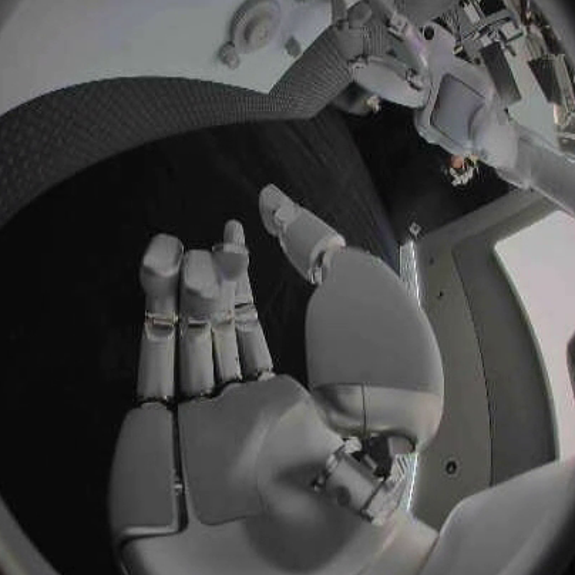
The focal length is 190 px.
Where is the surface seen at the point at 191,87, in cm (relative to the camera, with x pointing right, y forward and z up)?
(-11.2, 15.8, 18.9)

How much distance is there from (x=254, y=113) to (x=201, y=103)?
173mm

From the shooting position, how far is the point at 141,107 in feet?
0.413

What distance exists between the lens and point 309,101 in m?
0.483

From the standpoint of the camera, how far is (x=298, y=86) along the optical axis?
34.4cm

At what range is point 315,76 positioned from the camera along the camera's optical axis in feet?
1.122

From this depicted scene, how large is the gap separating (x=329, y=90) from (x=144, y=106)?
0.591m

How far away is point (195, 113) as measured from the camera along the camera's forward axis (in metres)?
0.206

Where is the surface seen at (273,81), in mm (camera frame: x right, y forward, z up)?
(-20, 265, 297)

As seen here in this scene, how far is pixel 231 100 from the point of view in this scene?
239 mm

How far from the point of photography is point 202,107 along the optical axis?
0.675 ft

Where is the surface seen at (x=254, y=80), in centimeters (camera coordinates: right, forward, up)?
(-4.9, 22.7, 26.0)

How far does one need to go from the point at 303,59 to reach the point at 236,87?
147mm

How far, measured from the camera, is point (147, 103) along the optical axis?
5.01 inches

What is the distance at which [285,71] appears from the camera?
10.19 inches
